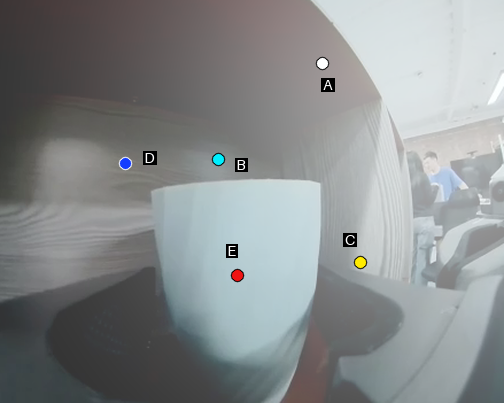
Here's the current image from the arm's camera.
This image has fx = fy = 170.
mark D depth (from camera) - 11.3 cm.
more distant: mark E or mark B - Mark B.
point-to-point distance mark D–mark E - 12.3 cm.
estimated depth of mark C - 15.6 cm.
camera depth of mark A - 9.2 cm.
